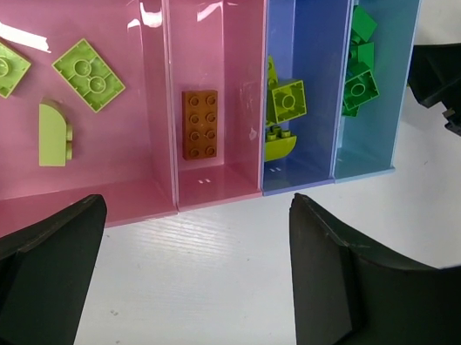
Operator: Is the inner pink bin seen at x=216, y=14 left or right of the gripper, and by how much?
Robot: 0.8 inches right
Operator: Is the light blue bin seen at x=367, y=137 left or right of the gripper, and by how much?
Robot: 7.2 inches right
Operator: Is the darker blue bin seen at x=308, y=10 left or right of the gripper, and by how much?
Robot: 4.1 inches right
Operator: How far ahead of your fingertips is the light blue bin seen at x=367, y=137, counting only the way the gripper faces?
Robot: Around 6.7 inches
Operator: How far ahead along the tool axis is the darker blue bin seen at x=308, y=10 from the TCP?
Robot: Around 8.7 inches
